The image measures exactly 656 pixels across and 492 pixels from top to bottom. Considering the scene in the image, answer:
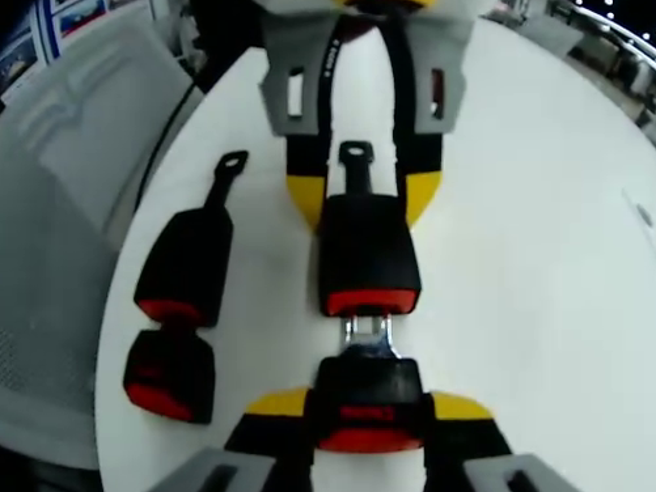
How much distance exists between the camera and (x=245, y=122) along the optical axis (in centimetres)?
26.7

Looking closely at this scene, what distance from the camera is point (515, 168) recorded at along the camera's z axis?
22.0 centimetres

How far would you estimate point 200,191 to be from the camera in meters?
0.213

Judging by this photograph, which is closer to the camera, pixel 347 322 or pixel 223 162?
pixel 347 322

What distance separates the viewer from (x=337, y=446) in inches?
3.78

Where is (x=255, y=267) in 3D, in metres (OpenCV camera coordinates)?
(-0.046, 0.013, 0.171)

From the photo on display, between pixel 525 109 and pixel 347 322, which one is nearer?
pixel 347 322

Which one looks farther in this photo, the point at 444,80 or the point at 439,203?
the point at 439,203

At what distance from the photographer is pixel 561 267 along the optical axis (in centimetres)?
15.9

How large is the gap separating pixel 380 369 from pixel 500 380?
78 millimetres

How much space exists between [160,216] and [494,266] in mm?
259

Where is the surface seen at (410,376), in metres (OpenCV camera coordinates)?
(0.036, 0.058, 0.111)

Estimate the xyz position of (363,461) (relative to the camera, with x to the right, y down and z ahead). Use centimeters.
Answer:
(1.5, 10.6, 10.6)

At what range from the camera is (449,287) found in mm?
156

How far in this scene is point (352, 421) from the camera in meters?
0.096

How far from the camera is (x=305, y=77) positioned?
11.0 cm

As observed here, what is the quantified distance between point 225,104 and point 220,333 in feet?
0.925

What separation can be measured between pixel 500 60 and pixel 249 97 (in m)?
0.578

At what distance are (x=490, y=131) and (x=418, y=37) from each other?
0.721 feet

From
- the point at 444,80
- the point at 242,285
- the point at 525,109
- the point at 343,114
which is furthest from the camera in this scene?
the point at 525,109

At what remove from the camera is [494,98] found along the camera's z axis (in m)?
0.309

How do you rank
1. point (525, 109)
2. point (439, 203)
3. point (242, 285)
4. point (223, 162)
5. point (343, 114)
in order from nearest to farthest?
1. point (242, 285)
2. point (439, 203)
3. point (223, 162)
4. point (343, 114)
5. point (525, 109)

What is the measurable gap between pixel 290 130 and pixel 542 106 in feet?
1.521
